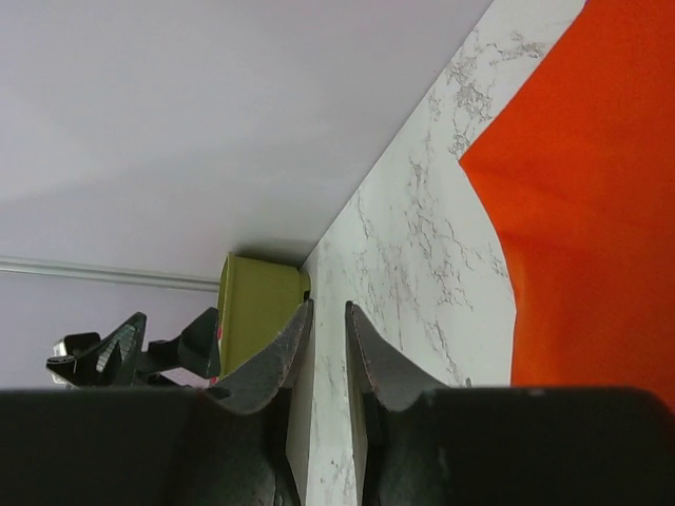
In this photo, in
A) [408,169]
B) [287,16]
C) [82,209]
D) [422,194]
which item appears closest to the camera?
[287,16]

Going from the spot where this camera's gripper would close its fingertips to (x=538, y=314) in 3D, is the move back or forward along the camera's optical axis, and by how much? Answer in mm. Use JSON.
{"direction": "forward", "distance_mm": 24}

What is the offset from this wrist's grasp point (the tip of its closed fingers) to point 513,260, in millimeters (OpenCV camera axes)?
(87, -17, 49)

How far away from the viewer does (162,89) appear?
0.462 meters

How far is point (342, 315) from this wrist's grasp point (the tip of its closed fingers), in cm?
49.9

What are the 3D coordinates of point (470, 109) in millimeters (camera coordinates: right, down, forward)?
(125, -134, 380)

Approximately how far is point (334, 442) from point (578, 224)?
539mm

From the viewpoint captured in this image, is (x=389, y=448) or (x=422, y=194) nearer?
(x=389, y=448)

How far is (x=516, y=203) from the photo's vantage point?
7.64 inches

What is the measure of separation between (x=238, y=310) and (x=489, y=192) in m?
0.622

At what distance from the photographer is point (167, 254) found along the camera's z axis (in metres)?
0.892

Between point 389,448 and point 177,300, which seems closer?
point 389,448

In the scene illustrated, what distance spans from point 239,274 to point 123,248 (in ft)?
0.915

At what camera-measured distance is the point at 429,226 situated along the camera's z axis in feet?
1.394

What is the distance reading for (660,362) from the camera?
0.127 meters

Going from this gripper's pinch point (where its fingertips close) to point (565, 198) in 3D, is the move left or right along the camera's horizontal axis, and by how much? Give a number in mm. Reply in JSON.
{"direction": "right", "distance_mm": 95}

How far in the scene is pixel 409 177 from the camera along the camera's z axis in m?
0.481

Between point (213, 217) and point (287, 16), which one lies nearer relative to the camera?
point (287, 16)

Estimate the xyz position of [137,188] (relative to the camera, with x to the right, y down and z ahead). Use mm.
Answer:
(-313, -104, 648)

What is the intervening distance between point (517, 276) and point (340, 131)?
383mm

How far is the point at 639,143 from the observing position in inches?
5.49

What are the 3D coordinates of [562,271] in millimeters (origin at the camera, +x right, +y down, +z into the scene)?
(90, 7, 163)

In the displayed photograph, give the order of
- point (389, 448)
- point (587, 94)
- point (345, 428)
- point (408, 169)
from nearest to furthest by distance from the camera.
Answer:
1. point (389, 448)
2. point (587, 94)
3. point (408, 169)
4. point (345, 428)

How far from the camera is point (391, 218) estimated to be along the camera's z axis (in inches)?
20.28

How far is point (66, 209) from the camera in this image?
2.319 feet
